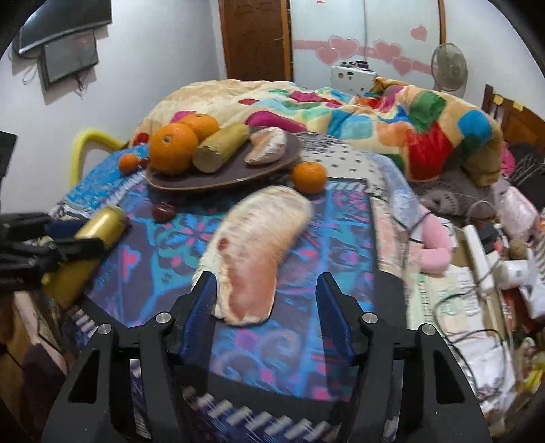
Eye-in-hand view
Q: What is the distance between the camera and the patterned cloth at pixel (x=340, y=238)? Tell me briefly.
A: The patterned cloth at pixel (x=340, y=238) sits about 151mm away.
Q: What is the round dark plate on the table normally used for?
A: It is normally used for holding or serving food.
Q: What is the distance between the camera and pixel (x=218, y=182)? Tell me briefly.
A: Around 210mm.
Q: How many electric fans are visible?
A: Just one
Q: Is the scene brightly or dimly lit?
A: The scene is brightly lit, with light coming from the background.
Q: Work out how far the pomelo slice at pixel (x=253, y=252) is from the camera's viewpoint. Tell me briefly.
A: The pomelo slice at pixel (x=253, y=252) sits about 128mm away.
